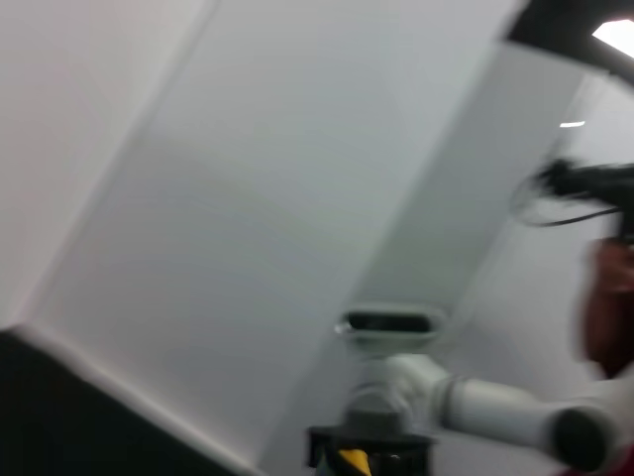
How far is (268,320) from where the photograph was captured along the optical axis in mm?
883

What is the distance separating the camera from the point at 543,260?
128.8 cm

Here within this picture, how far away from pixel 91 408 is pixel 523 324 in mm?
870

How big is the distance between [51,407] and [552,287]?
0.985 m

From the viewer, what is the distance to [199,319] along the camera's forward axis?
878 mm

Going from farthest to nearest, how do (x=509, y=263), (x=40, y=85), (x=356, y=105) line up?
(x=509, y=263), (x=356, y=105), (x=40, y=85)

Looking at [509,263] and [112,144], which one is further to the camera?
[509,263]

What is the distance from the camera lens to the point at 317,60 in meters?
0.910

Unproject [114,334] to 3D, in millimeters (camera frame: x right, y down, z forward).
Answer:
(-282, 135, 872)

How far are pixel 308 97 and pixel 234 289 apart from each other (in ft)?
1.007

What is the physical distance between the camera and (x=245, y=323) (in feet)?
2.890

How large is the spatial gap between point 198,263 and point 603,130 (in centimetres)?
99.4

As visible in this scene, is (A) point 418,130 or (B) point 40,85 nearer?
(B) point 40,85

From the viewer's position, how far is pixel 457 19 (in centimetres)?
93.3

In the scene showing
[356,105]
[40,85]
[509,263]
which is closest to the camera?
[40,85]

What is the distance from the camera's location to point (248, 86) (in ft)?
2.963

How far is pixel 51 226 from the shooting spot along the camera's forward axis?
861 mm

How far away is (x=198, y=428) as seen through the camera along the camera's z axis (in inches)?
34.07

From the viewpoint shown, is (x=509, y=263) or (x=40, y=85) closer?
(x=40, y=85)

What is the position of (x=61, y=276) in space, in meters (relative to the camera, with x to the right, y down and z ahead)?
(-0.357, 0.051, 0.875)

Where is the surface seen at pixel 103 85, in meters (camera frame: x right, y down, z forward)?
(-0.277, -0.207, 0.815)

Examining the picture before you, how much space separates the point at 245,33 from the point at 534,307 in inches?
32.28

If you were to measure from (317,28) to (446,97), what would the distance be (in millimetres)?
223
